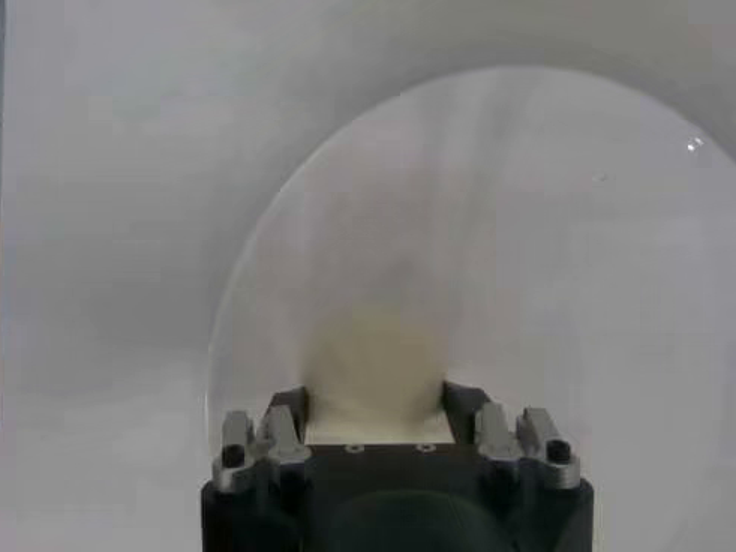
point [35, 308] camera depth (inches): 8.8
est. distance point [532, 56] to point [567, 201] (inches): 3.1
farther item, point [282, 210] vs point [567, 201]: point [567, 201]
